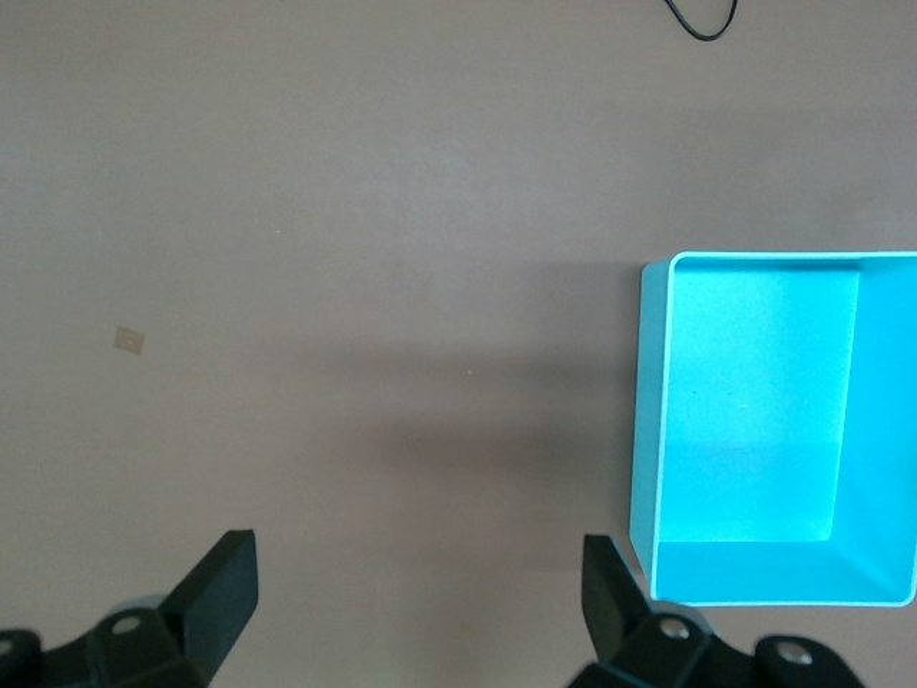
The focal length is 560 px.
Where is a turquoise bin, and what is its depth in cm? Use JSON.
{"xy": [775, 495], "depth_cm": 59.1}
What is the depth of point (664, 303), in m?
0.476
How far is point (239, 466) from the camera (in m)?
0.591
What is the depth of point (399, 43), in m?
0.529
